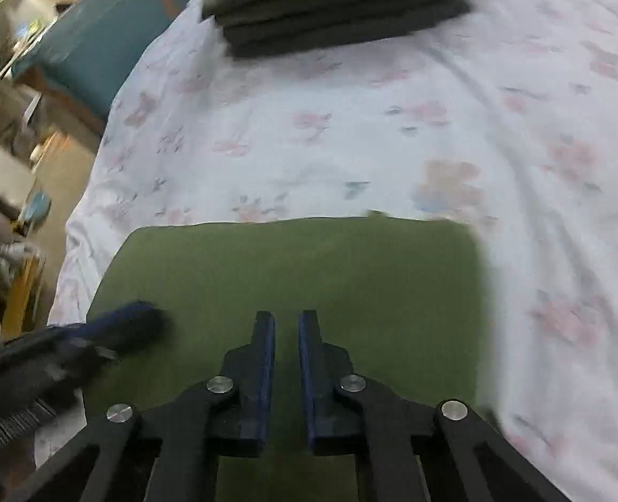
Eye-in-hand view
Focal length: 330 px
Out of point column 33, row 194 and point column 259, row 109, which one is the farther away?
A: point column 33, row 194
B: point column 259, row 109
A: point column 33, row 194
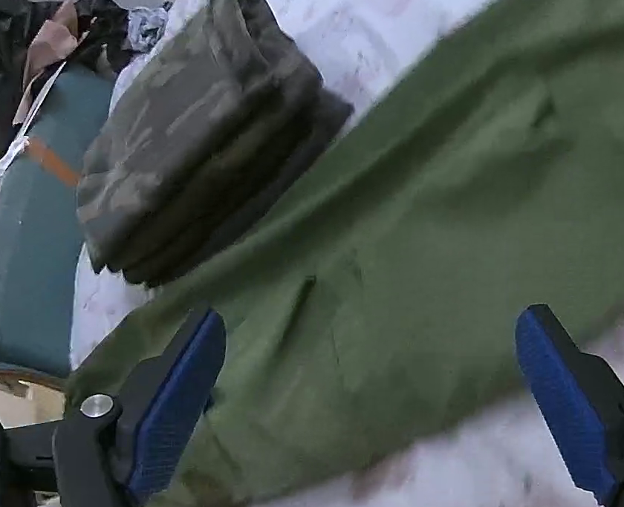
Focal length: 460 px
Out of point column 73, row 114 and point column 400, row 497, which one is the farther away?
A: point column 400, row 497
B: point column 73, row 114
B: point column 73, row 114
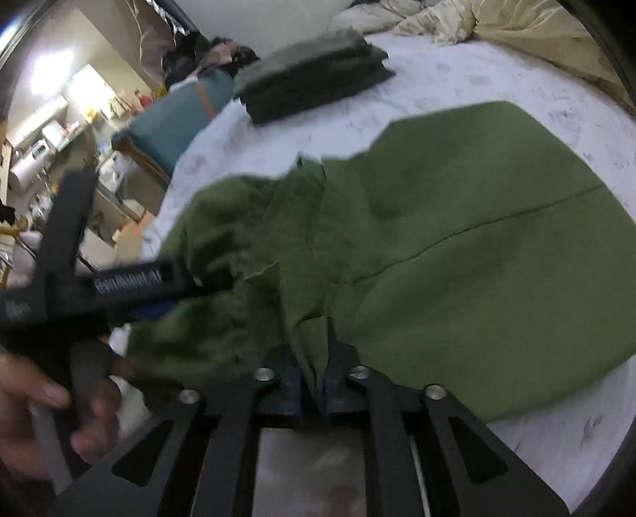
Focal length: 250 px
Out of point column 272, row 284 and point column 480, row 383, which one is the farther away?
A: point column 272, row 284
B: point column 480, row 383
A: point column 272, row 284
